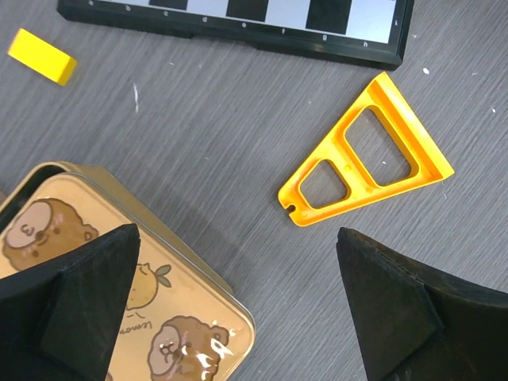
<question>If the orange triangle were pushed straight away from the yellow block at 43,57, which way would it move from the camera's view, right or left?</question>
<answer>right</answer>
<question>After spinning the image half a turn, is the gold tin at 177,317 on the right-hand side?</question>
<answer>yes</answer>
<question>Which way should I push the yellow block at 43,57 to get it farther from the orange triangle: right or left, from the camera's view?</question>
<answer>left</answer>
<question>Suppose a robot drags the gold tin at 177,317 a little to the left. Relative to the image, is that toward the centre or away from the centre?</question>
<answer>away from the centre</answer>
